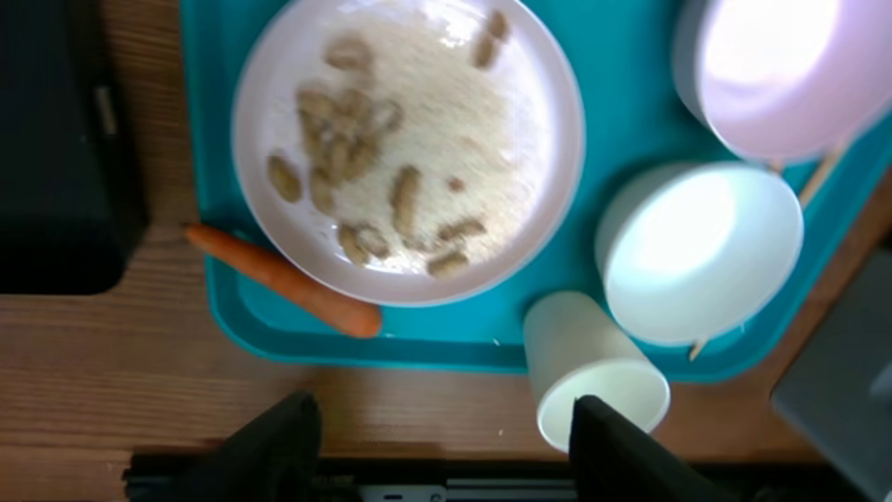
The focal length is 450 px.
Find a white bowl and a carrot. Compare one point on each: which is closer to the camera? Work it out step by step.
White bowl: pixel (698, 244), depth ~ 31.1 cm
Carrot: pixel (349, 314), depth ~ 27.6 cm
Compare the depths: 27.6 < 31.1
Answer: carrot
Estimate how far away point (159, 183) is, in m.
0.256
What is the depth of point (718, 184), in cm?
28.3
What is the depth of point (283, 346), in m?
0.305
